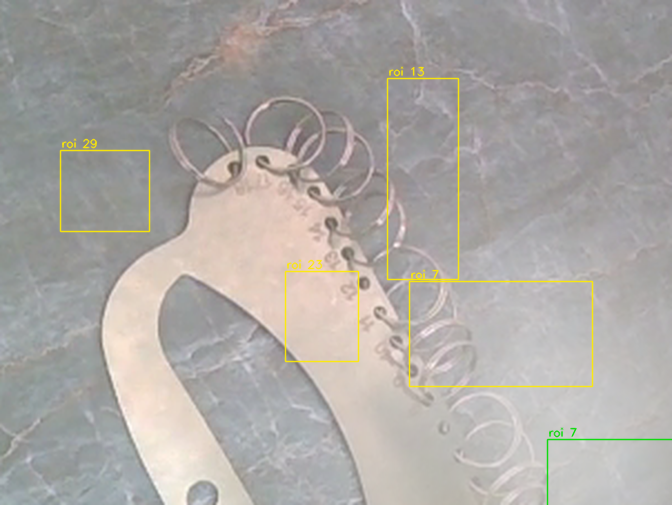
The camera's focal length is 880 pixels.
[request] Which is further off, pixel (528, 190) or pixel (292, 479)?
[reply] Pixel (528, 190)
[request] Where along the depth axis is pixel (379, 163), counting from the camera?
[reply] 27.3 cm
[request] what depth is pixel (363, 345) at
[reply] 25.7 cm
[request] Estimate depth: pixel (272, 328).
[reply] 24.7 cm
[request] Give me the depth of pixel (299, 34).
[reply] 26.9 cm
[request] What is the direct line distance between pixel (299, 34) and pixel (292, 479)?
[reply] 13.1 cm
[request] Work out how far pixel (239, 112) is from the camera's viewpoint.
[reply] 25.5 cm
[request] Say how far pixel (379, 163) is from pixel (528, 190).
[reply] 5.9 cm
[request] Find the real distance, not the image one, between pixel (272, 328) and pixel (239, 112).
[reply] 6.3 cm
